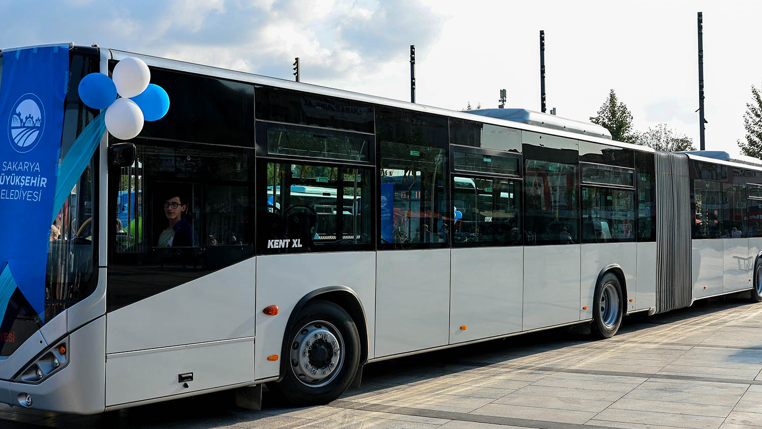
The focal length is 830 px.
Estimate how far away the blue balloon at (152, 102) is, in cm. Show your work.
Edges: (144, 90), (163, 116)
Physical span ≈ 25.8 cm
Apparent span = √((163 − 144)² + (116 − 90)²) = 32 px
Distance = focal length × physical span / apparent span = 830 × 25.8 / 32 = 669.2 cm
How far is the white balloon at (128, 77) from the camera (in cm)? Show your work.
Edges: (130, 56), (130, 97)
Physical span ≈ 31.2 cm
Apparent span = 97 − 56 = 41 px
Distance = focal length × physical span / apparent span = 830 × 31.2 / 41 = 631.6 cm
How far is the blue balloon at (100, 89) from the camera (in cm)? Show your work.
Edges: (78, 91), (116, 91)
Physical span ≈ 29.5 cm
Apparent span = 116 − 78 = 38 px
Distance = focal length × physical span / apparent span = 830 × 29.5 / 38 = 644.3 cm
